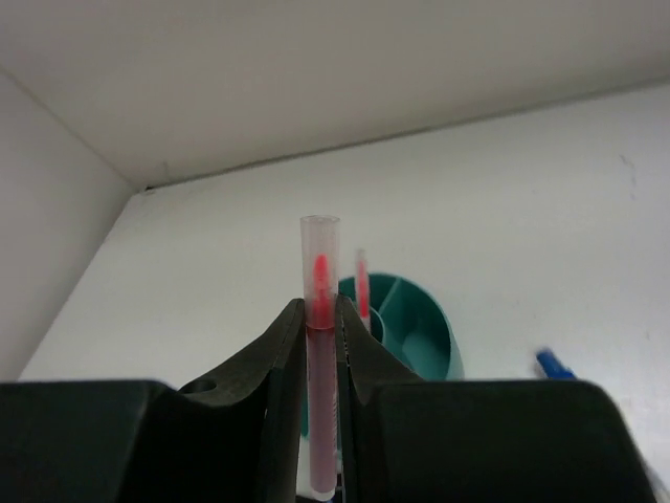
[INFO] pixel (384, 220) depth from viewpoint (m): 0.53
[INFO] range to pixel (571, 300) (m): 0.37
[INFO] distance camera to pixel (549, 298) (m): 0.38
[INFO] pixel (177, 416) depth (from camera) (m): 0.04
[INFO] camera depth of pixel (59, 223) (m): 0.73
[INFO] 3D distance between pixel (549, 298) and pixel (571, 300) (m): 0.02
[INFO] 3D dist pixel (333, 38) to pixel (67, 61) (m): 0.43
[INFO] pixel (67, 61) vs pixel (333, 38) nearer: pixel (333, 38)
